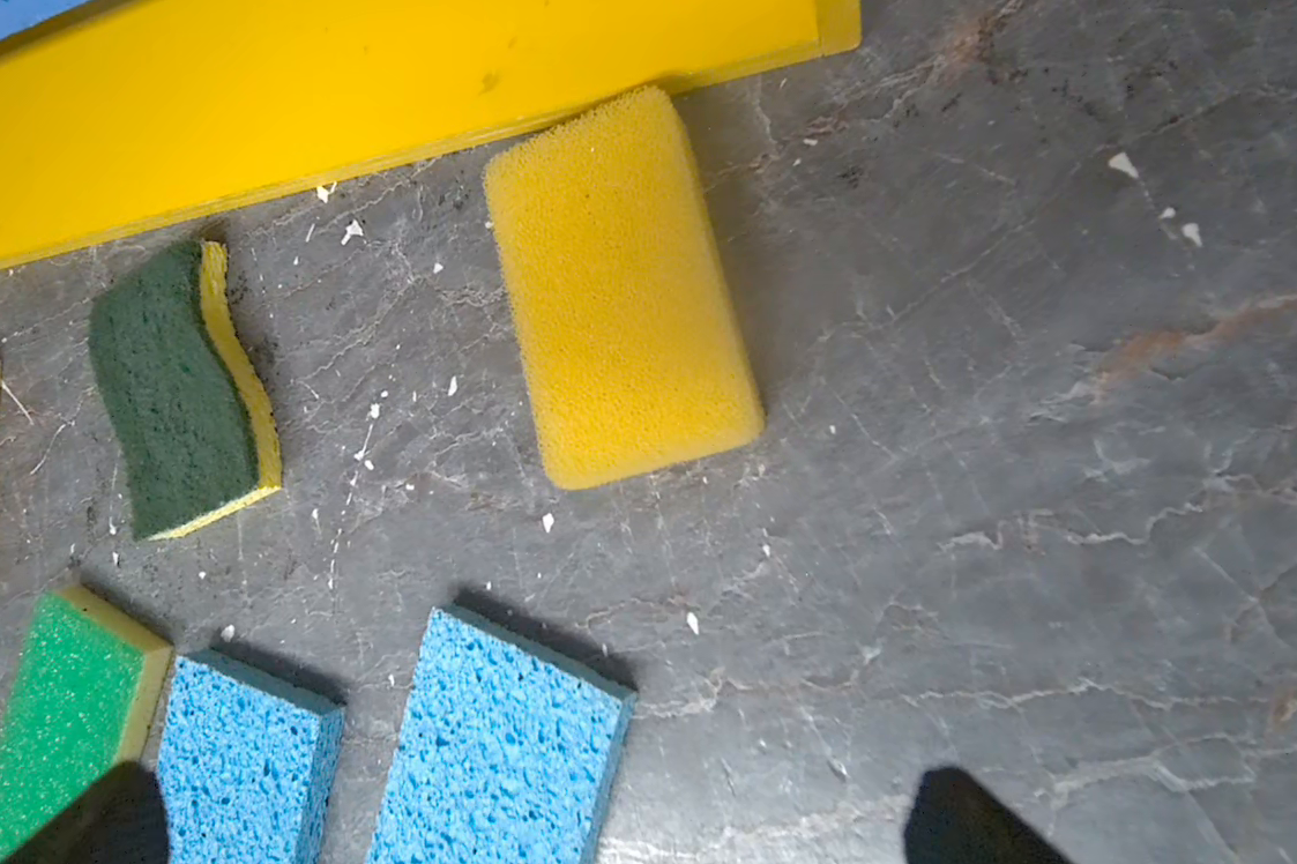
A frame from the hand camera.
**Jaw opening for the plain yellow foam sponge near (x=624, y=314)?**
About 0.07 meters, judging by the image.

